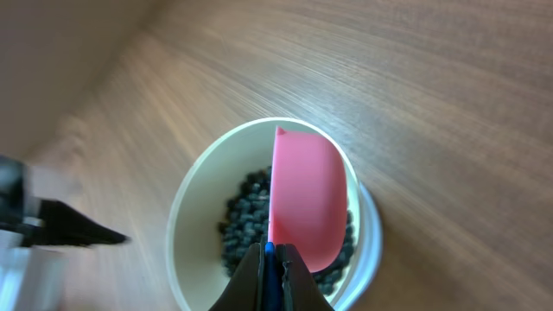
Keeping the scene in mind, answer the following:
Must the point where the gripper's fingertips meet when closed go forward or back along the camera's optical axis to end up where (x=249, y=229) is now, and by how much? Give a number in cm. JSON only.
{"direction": "forward", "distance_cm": 16.3}

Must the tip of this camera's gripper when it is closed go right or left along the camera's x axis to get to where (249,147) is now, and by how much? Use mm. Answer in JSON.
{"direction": "left", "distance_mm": 23}

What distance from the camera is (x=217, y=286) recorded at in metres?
0.241

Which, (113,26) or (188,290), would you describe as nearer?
(188,290)

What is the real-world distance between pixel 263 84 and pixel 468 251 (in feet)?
1.026

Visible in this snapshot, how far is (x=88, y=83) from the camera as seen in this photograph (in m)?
0.752

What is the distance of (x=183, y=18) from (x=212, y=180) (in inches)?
20.31

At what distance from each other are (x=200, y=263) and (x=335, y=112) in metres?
0.217

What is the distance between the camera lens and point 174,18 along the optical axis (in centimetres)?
65.9

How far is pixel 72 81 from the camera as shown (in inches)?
28.73

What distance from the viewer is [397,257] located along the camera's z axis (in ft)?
0.790

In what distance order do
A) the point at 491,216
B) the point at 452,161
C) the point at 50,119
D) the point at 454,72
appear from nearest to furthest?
the point at 491,216 → the point at 452,161 → the point at 454,72 → the point at 50,119

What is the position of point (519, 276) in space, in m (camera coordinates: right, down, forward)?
(0.175, 0.087, 0.198)

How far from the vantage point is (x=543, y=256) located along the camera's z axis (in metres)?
0.196

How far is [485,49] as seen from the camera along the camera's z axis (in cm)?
26.9

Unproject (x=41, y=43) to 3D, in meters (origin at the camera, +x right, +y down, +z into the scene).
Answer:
(-0.552, -0.264, 0.658)

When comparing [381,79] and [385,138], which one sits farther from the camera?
[381,79]

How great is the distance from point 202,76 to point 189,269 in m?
0.361

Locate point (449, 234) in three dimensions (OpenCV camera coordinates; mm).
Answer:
(144, 65, 227)

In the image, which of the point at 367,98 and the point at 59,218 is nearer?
the point at 59,218

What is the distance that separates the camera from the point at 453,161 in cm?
24.6

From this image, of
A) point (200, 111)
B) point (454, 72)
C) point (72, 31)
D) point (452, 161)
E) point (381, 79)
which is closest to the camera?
point (452, 161)

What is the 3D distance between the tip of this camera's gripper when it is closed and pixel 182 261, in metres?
0.169

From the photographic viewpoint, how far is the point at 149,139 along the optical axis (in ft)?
1.676

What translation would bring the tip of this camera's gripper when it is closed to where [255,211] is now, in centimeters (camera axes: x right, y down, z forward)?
(-1.7, 1.8, 17.0)

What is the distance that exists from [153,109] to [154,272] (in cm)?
31.0

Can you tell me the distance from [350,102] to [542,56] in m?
0.169
